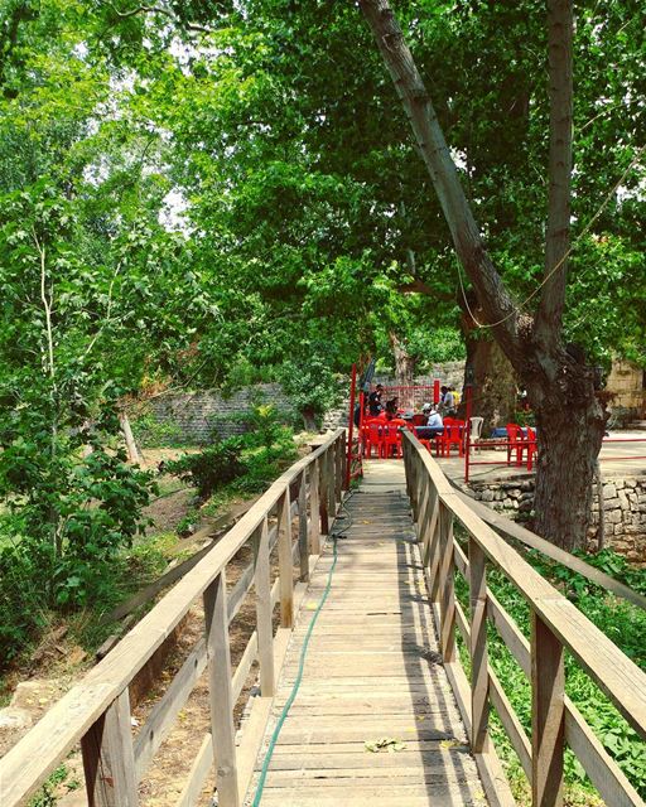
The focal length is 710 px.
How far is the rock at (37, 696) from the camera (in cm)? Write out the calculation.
Opposite edges: (11, 697), (60, 692)
True size ≈ 34.5 cm
Size in the image = √((60 - 11)² + (697 - 692)²) = 49 px
Depth = focal length · true size / size in the image = 710 · 34.5 / 49 = 499.9 cm
